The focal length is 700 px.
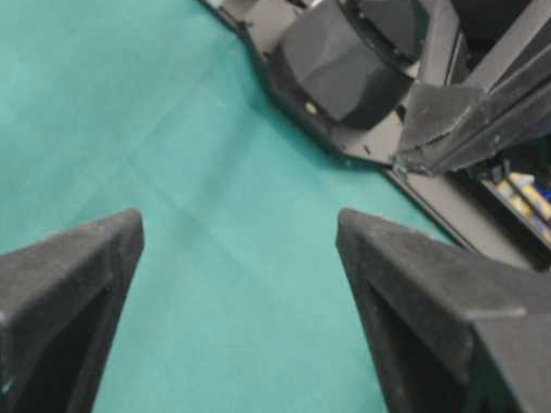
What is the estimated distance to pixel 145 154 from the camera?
1.522 feet

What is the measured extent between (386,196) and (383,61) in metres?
0.14

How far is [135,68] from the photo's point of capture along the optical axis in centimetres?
51.3

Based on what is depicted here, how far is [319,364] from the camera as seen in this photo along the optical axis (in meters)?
0.47

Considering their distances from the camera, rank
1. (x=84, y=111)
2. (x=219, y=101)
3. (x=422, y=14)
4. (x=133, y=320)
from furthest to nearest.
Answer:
(x=219, y=101)
(x=84, y=111)
(x=133, y=320)
(x=422, y=14)

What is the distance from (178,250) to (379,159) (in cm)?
29.8

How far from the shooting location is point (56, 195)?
388mm

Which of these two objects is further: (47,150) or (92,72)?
(92,72)

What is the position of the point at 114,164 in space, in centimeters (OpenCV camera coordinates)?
(-10.1, -2.6, 43.6)

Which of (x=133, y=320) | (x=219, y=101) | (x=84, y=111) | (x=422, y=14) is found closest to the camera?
(x=422, y=14)

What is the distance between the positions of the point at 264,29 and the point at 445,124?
1.569 ft

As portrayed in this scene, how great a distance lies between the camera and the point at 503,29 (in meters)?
0.25

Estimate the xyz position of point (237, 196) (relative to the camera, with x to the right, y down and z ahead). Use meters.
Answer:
(-0.028, -0.008, 0.512)

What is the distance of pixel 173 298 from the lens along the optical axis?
40.6 cm

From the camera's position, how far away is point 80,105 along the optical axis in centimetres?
44.6

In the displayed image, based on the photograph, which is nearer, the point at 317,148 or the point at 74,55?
the point at 74,55

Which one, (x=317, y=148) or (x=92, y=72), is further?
(x=317, y=148)

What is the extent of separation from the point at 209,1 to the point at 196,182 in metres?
0.23

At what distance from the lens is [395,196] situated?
706 mm

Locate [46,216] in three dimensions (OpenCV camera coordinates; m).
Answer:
(-0.123, 0.006, 0.374)

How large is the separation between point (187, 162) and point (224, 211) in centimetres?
4.3

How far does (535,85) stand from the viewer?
0.23 metres

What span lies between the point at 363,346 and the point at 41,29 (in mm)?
316
